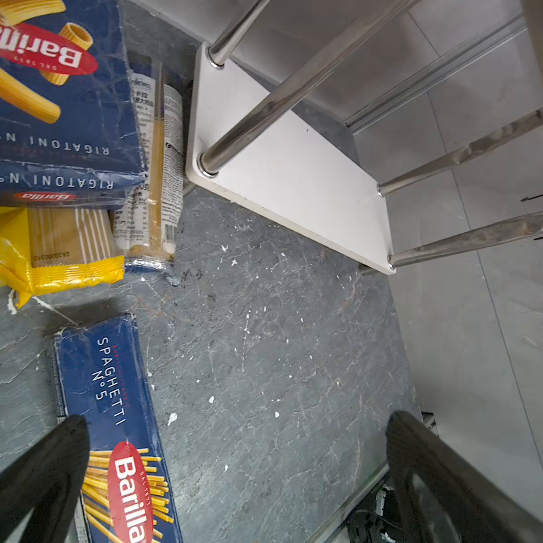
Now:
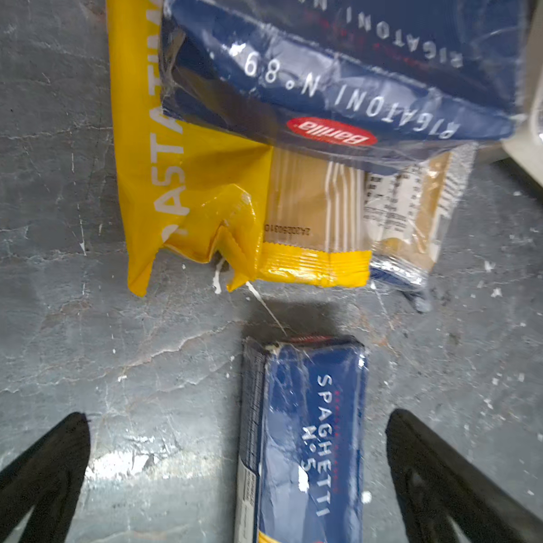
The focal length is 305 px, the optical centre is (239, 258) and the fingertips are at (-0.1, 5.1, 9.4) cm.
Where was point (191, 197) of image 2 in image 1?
out of view
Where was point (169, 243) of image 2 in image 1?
out of view
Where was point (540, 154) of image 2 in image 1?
[206, 180]
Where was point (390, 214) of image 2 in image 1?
[131, 231]
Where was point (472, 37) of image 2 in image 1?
[114, 138]
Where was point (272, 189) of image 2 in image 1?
[34, 233]
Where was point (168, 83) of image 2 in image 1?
out of view
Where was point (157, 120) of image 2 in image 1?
out of view
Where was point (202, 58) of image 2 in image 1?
out of view
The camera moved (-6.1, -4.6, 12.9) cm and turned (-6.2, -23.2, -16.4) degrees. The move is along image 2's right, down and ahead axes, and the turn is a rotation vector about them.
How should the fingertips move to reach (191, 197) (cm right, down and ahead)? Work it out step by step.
Match in image 1: out of view, so can't triangulate
Depth by eye ≈ 13.2 cm
Right of the camera = (x - centre x) * depth / focal length = (191 - 239) * 13.2 / 305 = -2.1 cm
Down from the camera = (y - centre y) * depth / focal length = (197 - 258) * 13.2 / 305 = -2.6 cm
From the fingertips = (right, down, depth) - fingertips = (-2.1, -2.6, 13.2) - (-0.1, 5.1, 9.4) = (-2.0, -7.7, 3.8) cm
If I closed now, would that point be between the fingertips? no
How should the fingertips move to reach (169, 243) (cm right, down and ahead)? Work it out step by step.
Match in image 1: out of view, so can't triangulate
Depth by eye ≈ 13.8 cm
Right of the camera = (x - centre x) * depth / focal length = (169 - 239) * 13.8 / 305 = -3.2 cm
Down from the camera = (y - centre y) * depth / focal length = (243 - 258) * 13.8 / 305 = -0.7 cm
From the fingertips = (right, down, depth) - fingertips = (-3.2, -0.7, 13.8) - (-0.1, 5.1, 9.4) = (-3.1, -5.8, 4.4) cm
If I closed now, would that point be between the fingertips? no
